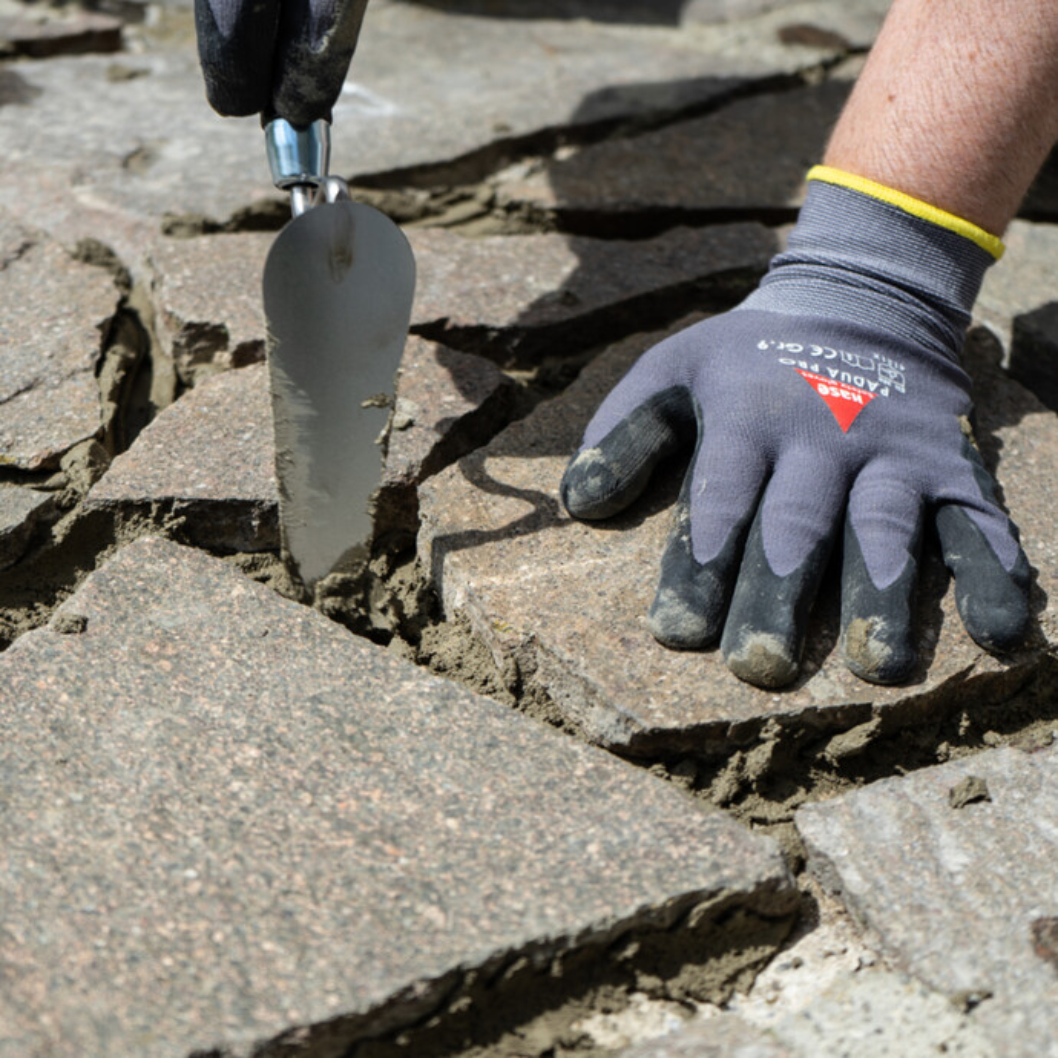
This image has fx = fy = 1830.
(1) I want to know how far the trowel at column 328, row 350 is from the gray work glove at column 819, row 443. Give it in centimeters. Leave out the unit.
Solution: 20.8
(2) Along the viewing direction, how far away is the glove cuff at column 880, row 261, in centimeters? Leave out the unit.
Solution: 82.3
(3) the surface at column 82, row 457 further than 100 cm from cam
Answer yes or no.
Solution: No.
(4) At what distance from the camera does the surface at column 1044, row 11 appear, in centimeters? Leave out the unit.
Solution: 80.4
